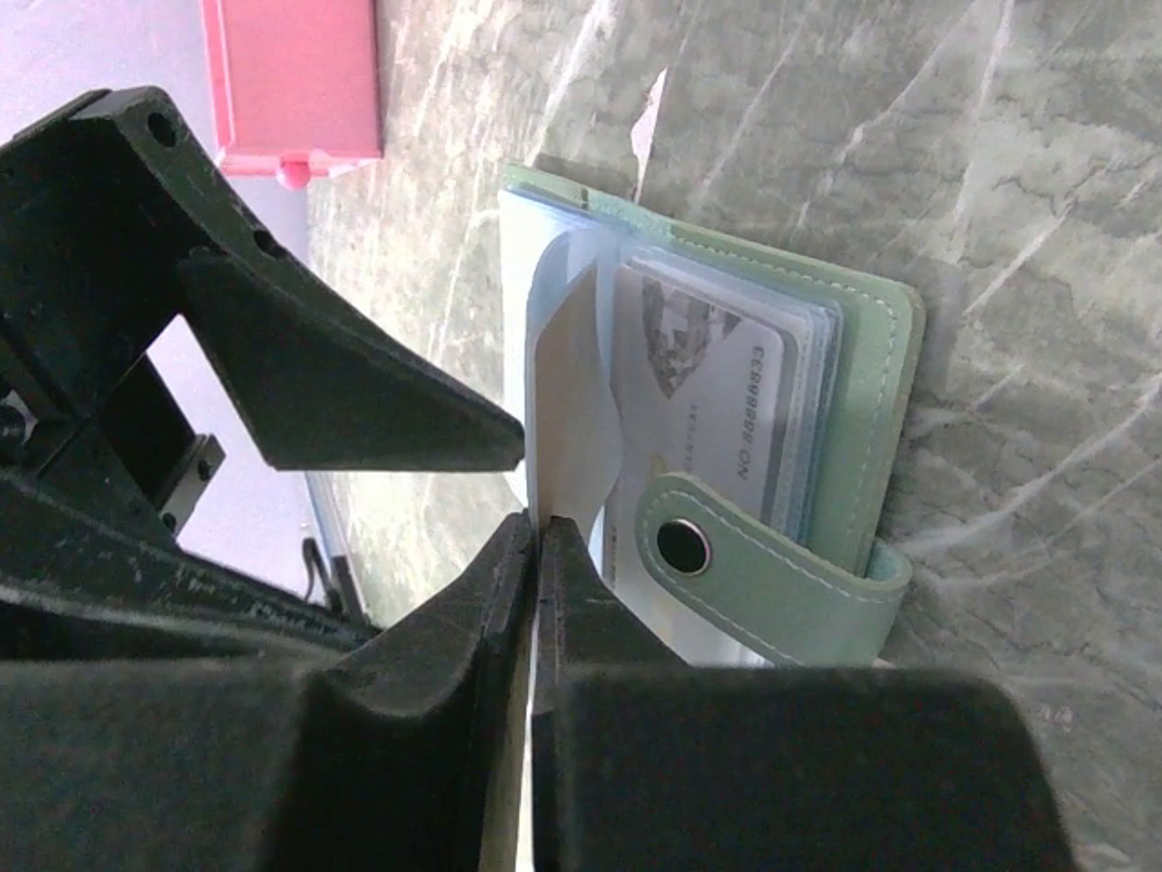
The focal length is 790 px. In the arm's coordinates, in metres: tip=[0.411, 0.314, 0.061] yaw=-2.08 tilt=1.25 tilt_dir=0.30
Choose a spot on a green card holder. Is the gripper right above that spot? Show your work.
Green card holder: at (797, 594)
Spot straight below the gripper: (539, 531)
Gap right in the image ≈ 0.033 m
Gap up in the image ≈ -0.007 m
Image right, in the arm's axes = (cos(yaw), sin(yaw)) = (cos(-2.08), sin(-2.08)) = (-0.487, -0.873)
Image up, in the arm's axes = (-sin(yaw), cos(yaw)) = (0.873, -0.487)
Move = gap right × image right + gap up × image up = 0.033 × (-0.487, -0.873) + (-0.007) × (0.873, -0.487) = (-0.022, -0.025) m
New position = tip + move = (0.411, 0.314) + (-0.022, -0.025) = (0.389, 0.289) m
Length of the move = √((-0.022)² + (-0.025)²) = 0.033 m
Lined up (within 0.02 m)? 0.033 ≥ 0.02, so no
